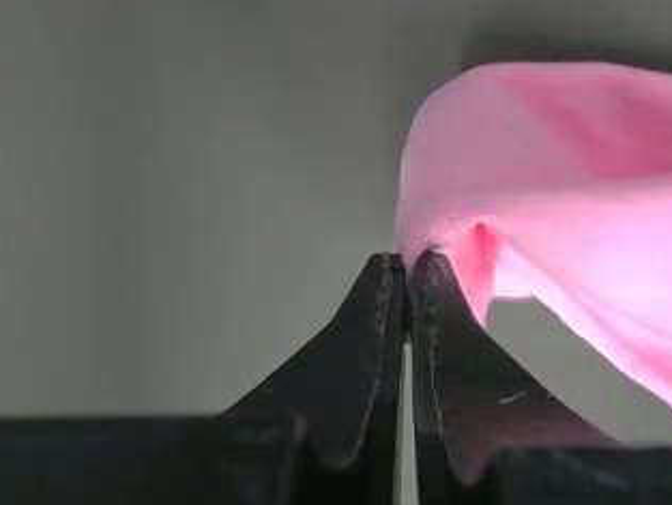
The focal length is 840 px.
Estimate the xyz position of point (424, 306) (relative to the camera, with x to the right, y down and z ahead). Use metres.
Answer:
(0.012, 0.007, 0.115)

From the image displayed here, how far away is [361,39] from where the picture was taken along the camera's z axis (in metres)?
0.265

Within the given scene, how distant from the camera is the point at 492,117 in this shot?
0.811ft

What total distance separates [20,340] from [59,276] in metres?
0.030

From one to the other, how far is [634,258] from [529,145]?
48 mm

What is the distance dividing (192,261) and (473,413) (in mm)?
229

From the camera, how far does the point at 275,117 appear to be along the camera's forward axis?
10.87 inches

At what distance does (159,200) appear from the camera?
289 millimetres

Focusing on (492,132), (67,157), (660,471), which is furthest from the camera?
(67,157)

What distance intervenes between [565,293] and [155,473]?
0.232 m

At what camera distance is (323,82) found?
271 mm

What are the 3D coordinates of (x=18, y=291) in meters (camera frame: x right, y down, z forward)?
(-0.110, 0.013, 0.303)

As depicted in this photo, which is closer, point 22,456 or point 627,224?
point 22,456

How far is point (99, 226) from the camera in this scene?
0.293 meters

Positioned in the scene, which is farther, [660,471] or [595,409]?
[595,409]

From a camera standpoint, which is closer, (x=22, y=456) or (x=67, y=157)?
(x=22, y=456)

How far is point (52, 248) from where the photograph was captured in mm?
296

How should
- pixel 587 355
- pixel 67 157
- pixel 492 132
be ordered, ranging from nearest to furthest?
pixel 492 132 → pixel 67 157 → pixel 587 355

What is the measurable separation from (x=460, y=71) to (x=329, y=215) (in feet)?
0.220

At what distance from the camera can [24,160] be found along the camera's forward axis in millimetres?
281

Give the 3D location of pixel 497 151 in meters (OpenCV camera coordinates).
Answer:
(0.047, -0.029, 0.239)

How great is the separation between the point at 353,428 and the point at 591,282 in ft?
0.620

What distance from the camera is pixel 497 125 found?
0.806ft
